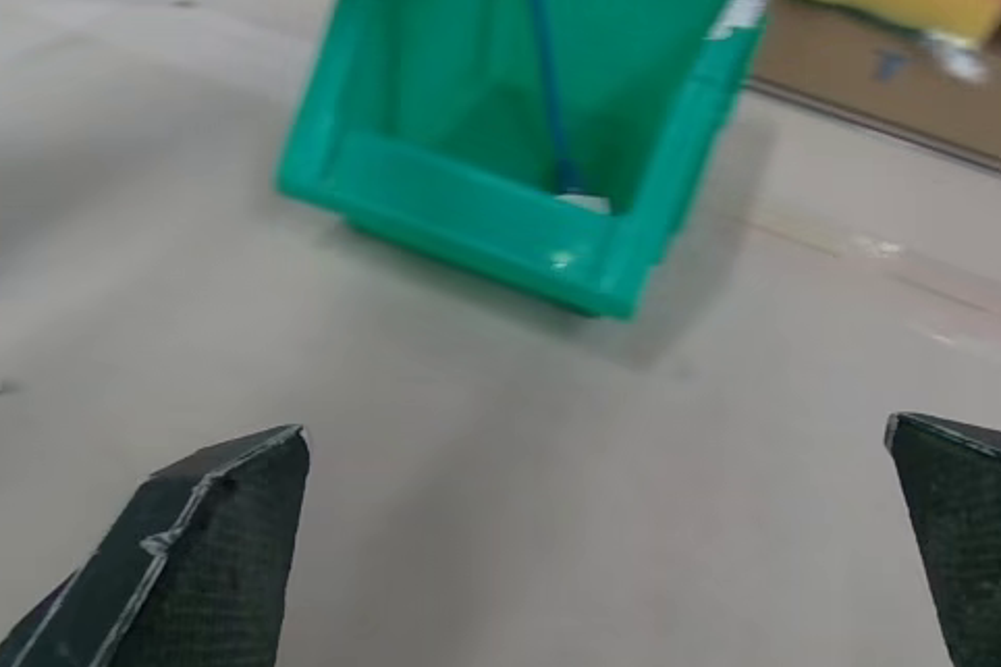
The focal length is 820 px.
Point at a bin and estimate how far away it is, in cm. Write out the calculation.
Pixel: (495, 252)
Opposite edges: (331, 19), (709, 159)
Apparent span = sqrt((709 - 331)**2 + (159 - 19)**2) = 403 px
Real span ~ 11.9 cm
Distance = focal length * real span / apparent span = 820 * 11.9 / 403 = 24.2 cm
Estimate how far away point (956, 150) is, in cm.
42.3
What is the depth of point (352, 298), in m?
0.256
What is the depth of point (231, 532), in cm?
7.7
